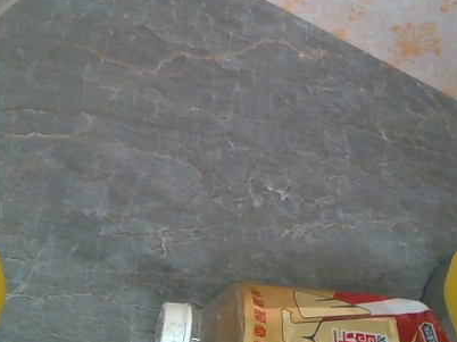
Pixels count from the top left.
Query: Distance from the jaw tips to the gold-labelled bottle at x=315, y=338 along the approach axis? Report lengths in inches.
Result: 4.2
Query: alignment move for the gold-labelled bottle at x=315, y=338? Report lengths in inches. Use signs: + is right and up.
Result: [+2.1, -6.4]
